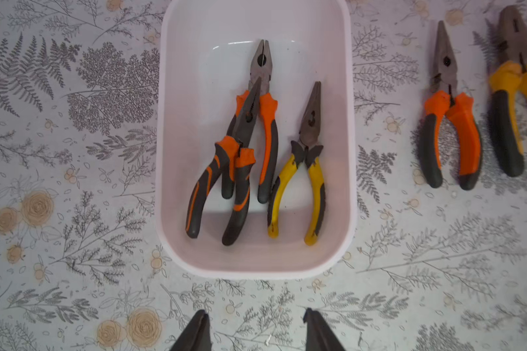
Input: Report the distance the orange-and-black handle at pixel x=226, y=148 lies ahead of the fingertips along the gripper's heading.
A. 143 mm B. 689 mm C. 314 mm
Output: A.
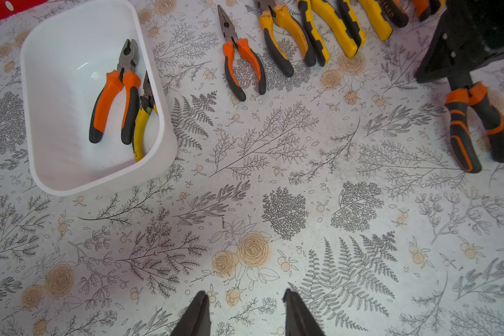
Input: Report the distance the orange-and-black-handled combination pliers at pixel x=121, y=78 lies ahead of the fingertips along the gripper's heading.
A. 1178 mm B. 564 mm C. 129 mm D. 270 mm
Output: D.
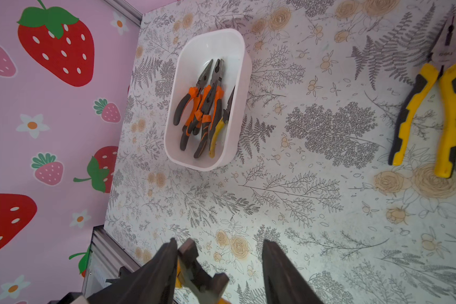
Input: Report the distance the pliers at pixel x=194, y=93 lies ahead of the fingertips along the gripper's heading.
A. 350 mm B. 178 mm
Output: A.
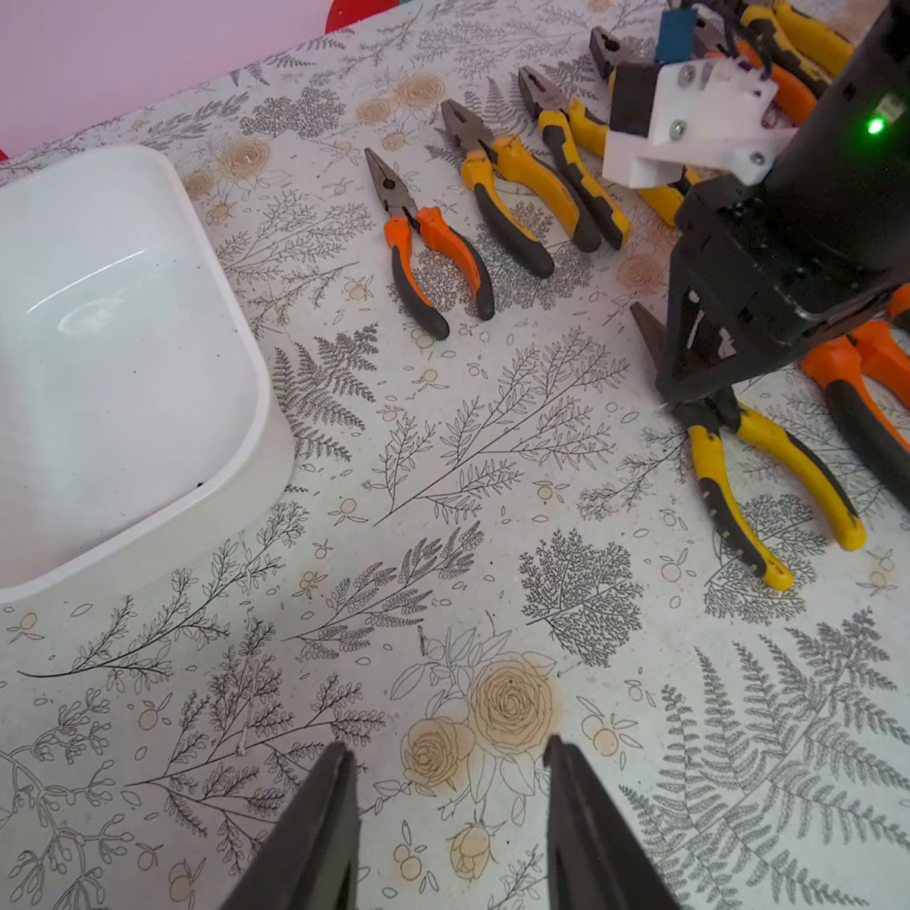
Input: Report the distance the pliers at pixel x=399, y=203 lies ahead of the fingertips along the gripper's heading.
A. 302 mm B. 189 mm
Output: A.
